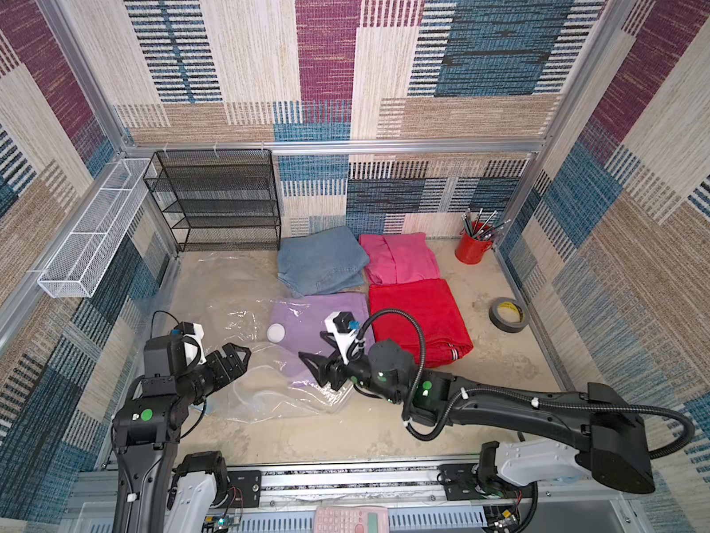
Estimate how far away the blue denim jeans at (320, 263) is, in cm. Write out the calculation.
Physical size ≈ 29.5 cm
Opposite edges: (277, 275), (364, 251)
Size in the image = √((364 - 277)² + (275 - 251)²) = 90 px
Focal length ≈ 340 px
Distance from the camera = focal length · physical size / size in the image = 340 · 29.5 / 90 = 111.4 cm
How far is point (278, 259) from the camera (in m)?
1.128
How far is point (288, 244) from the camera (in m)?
1.132
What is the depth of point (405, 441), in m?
0.816
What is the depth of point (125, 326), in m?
0.968
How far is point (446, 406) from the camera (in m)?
0.529
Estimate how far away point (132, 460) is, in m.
0.441
